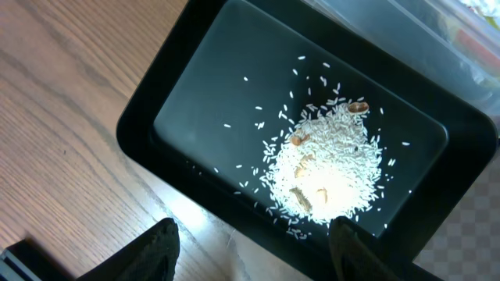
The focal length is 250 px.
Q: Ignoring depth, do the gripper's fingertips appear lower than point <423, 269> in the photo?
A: No.
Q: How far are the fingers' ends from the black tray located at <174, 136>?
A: Distance is 182 millimeters.
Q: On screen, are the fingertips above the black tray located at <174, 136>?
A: No.
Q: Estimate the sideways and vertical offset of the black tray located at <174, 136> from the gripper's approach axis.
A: It's 78 millimeters to the left and 37 millimeters down.
